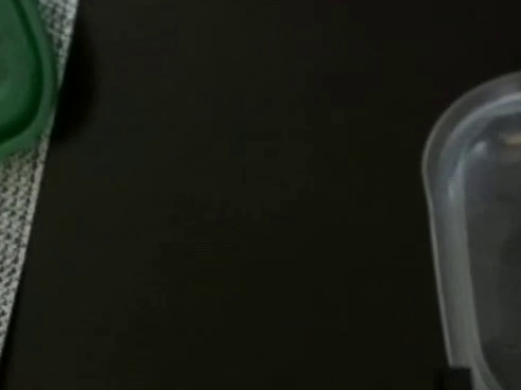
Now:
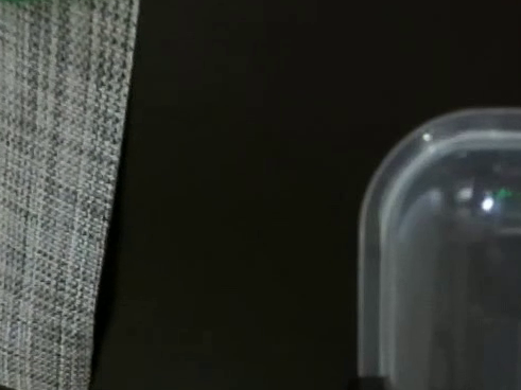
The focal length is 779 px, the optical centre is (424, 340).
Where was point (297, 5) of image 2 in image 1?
[188, 224]
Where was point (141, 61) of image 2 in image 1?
[31, 258]
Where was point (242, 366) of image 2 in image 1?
out of view
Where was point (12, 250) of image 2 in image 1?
out of view
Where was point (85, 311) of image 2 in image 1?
out of view
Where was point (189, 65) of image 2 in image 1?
[78, 268]
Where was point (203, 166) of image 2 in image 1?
[84, 370]
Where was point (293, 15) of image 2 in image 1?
[184, 233]
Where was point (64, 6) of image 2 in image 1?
out of view
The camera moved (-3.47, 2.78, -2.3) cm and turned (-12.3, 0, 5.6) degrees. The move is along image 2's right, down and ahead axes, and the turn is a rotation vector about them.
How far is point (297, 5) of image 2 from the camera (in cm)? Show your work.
Same point in image 1: (188, 224)
Lens distortion: small
With the camera's turn undone = (188, 224) rotated by (12.3, 0, -5.6) degrees = (156, 71)
Shift in x = 156 - 297 = -141 px
Pixels from centre = 156 - 424 = -268 px
Depth = (focal length × move right - pixels from centre × move ahead) / shift = (779 × (-3.47) - (-268) × (-2.3)) / (-141) = (-2703.13 - 616.4) / (-141) = -3319.53 / (-141) = 23.5 cm
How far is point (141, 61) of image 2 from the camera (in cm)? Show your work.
Same point in image 1: (31, 258)
Lens distortion: small
With the camera's turn undone = (31, 258) rotated by (12.3, 0, -5.6) degrees = (0, 124)
Shift in x = 0 - 141 = -141 px
Pixels from centre = 0 - 424 = -424 px
Depth = (focal length × move right - pixels from centre × move ahead) / shift = (779 × (-3.47) - (-424) × (-2.3)) / (-141) = (-2703.13 - 975.2) / (-141) = -3678.33 / (-141) = 26.1 cm
